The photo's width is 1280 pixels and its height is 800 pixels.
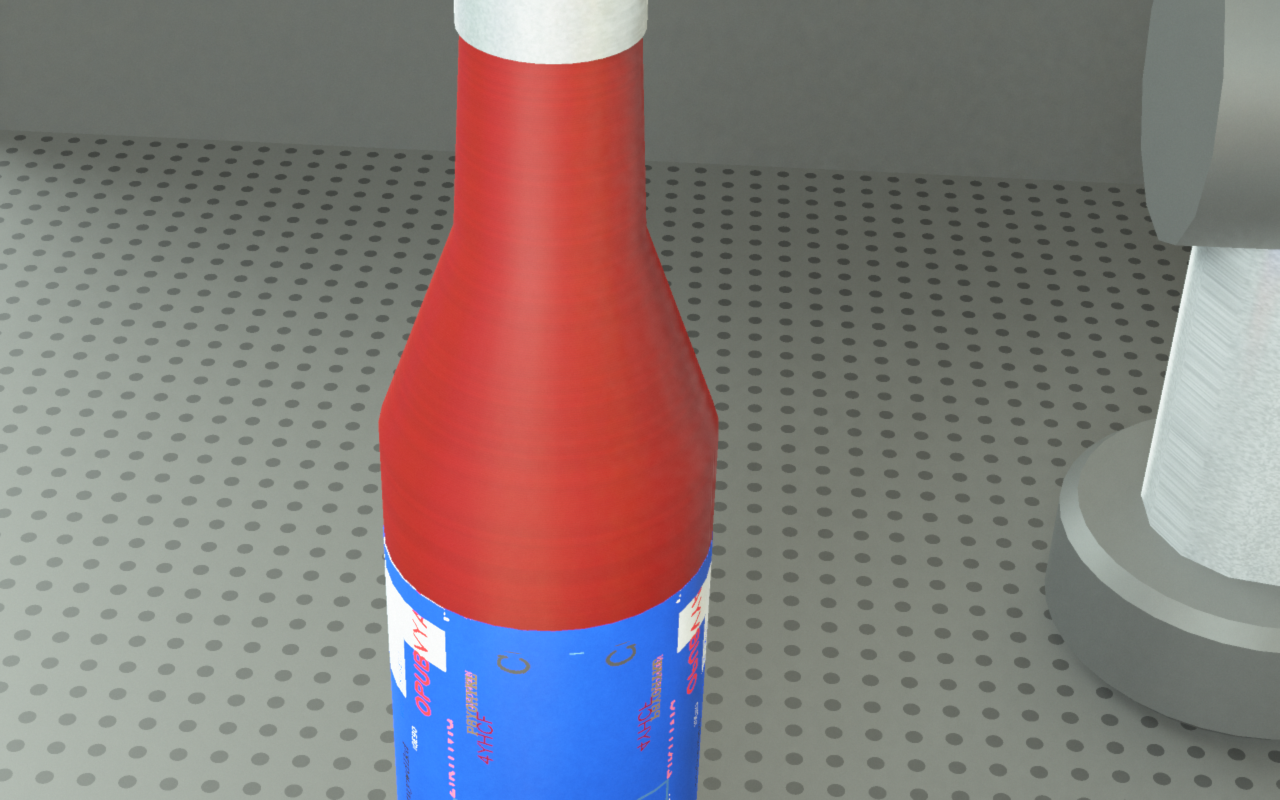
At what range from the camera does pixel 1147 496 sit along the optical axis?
0.521 meters

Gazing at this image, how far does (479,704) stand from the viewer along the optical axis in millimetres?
369

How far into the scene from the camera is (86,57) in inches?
28.61

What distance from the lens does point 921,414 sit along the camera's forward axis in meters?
0.615

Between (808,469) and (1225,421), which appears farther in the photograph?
(808,469)

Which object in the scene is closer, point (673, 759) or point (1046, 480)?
point (673, 759)

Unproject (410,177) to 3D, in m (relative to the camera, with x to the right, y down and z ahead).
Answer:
(-0.080, -0.077, 0.724)

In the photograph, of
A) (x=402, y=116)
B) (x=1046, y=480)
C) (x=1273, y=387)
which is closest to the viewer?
(x=1273, y=387)

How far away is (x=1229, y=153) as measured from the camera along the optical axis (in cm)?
42.5

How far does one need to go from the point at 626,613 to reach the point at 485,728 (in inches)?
1.40

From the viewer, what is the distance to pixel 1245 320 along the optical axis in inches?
18.39

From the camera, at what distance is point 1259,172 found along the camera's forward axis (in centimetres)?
42.7

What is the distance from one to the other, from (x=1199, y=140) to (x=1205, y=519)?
10.5 cm

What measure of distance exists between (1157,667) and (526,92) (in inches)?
10.13

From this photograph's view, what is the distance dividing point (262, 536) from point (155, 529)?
2.9cm

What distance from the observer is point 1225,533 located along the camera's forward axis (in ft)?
1.627

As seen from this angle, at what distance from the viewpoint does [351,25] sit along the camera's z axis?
715 mm

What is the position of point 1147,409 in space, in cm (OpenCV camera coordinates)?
(15.1, 0.3, 62.0)

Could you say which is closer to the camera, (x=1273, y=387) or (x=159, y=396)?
(x=1273, y=387)

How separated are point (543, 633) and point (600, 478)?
3.2 cm

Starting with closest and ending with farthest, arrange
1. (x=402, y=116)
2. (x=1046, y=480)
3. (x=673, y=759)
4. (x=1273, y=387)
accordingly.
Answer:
(x=673, y=759) < (x=1273, y=387) < (x=1046, y=480) < (x=402, y=116)

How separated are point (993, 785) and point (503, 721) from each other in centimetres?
16.5

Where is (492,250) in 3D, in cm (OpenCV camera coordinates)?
(-2.4, -2.4, 33.3)
